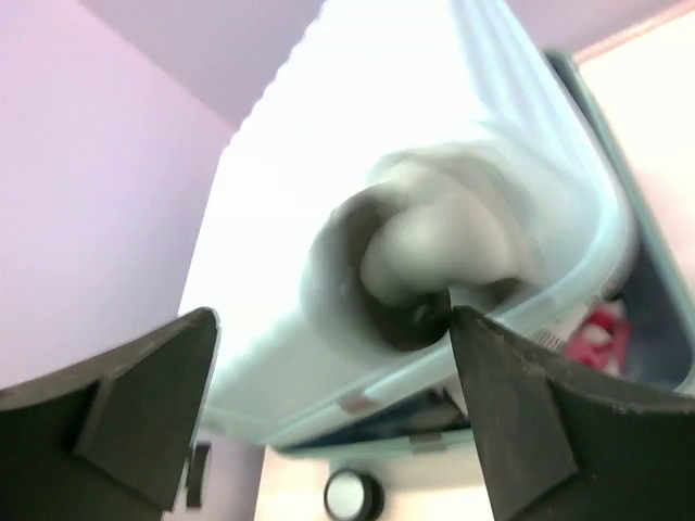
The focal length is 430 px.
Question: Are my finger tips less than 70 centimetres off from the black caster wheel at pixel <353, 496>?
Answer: Yes

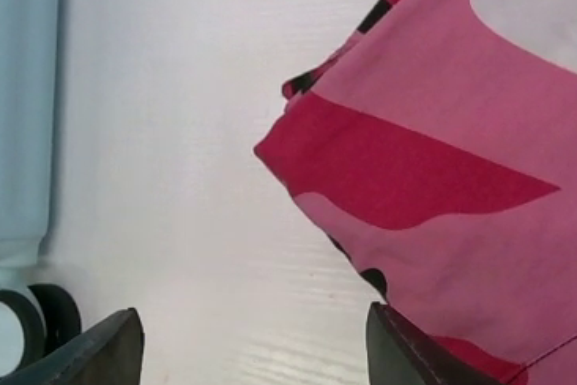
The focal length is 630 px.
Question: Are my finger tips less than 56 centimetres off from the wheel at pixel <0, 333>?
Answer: Yes

